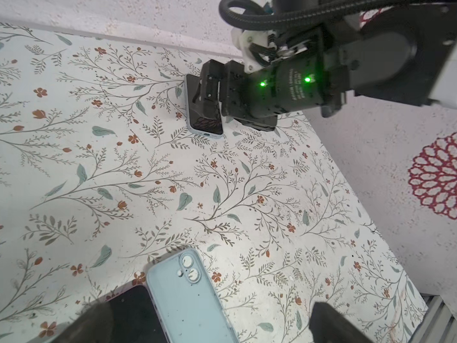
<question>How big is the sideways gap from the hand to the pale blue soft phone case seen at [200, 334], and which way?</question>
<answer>0.011 m to the left</answer>
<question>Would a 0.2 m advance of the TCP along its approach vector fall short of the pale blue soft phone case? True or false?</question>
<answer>false</answer>
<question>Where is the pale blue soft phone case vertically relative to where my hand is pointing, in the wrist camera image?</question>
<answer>0.179 m down</answer>
